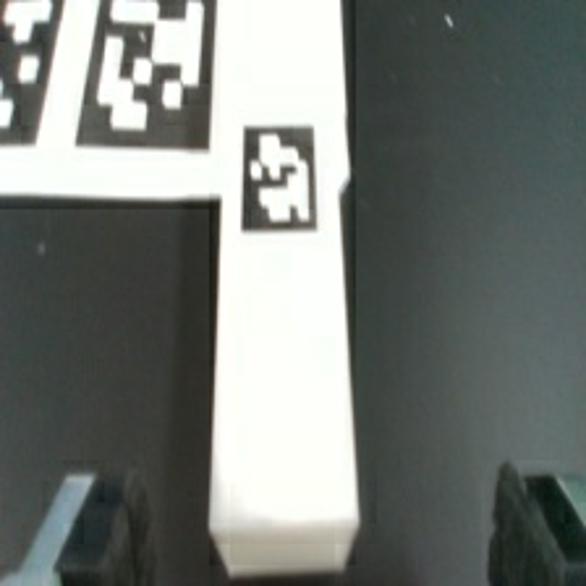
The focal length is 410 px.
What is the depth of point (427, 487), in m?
0.117
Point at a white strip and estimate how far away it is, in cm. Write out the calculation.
Position in the image: (64, 100)
Edges: (53, 70), (84, 76)
Apparent size = sqrt((84 - 53)^2 + (76 - 70)^2) = 32 px
Physical size ≈ 1.2 cm
Depth = focal length * physical size / apparent size = 410 * 1.2 / 32 = 15.4 cm
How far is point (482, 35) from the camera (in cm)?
16.7
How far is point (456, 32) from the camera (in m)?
0.167
